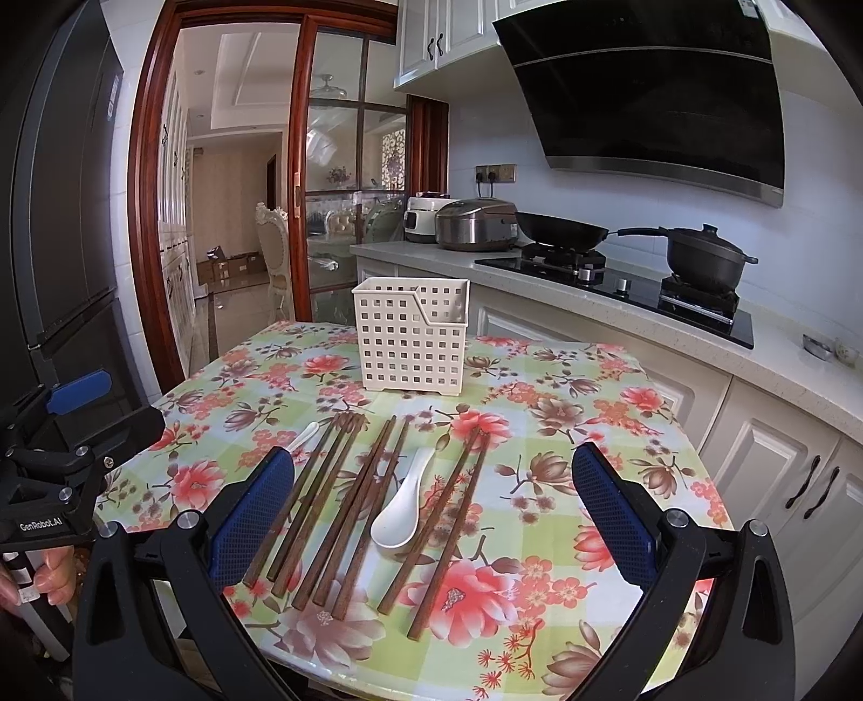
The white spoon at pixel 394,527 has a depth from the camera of 10 in.
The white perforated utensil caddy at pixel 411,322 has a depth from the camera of 17 in.
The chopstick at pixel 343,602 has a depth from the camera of 8 in.
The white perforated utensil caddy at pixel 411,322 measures 6 in across.
